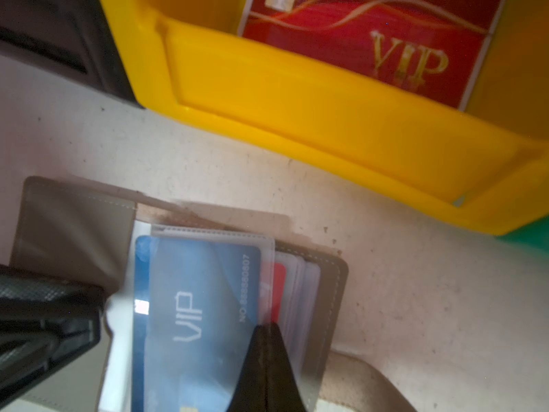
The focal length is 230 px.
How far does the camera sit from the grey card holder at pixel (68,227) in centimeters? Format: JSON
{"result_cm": 11.2}
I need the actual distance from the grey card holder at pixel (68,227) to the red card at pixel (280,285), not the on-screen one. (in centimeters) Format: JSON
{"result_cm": 10.8}
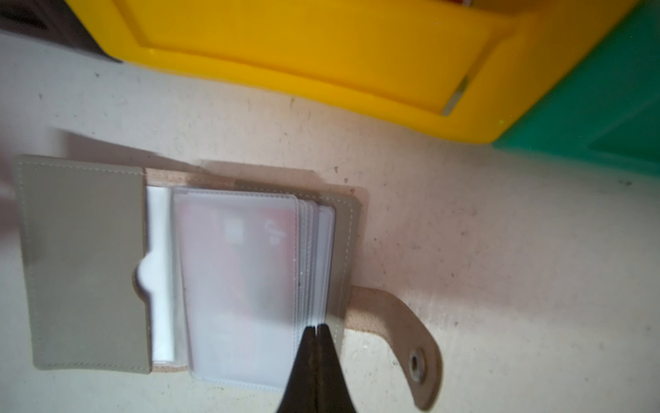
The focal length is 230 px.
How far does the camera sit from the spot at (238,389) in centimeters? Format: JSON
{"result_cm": 13.5}
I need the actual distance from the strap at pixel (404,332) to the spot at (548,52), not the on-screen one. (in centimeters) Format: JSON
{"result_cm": 9.0}
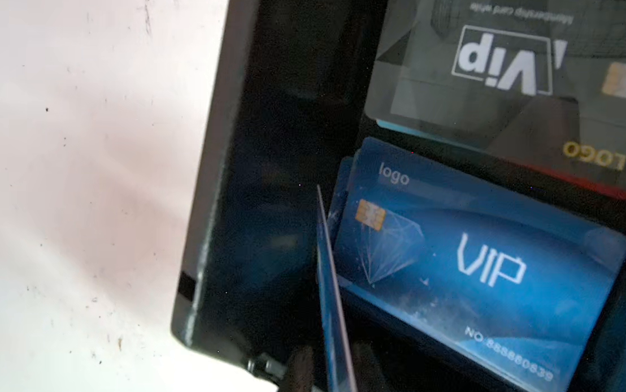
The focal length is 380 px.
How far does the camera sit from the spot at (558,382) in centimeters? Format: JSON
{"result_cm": 12.0}
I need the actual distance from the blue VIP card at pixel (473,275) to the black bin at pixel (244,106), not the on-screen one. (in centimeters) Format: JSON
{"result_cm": 9.1}
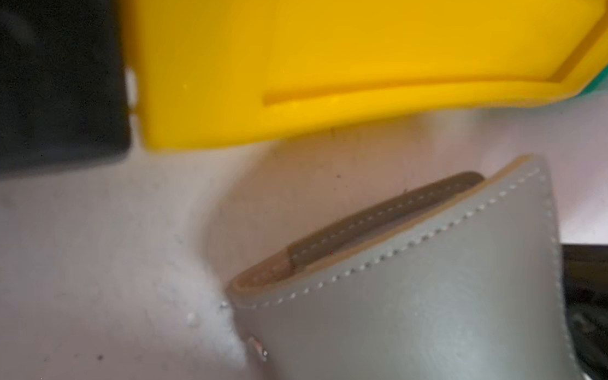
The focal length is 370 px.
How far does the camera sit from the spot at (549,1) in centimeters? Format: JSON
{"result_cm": 7.8}
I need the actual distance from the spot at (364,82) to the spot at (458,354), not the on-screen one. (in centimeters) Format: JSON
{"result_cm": 5.7}
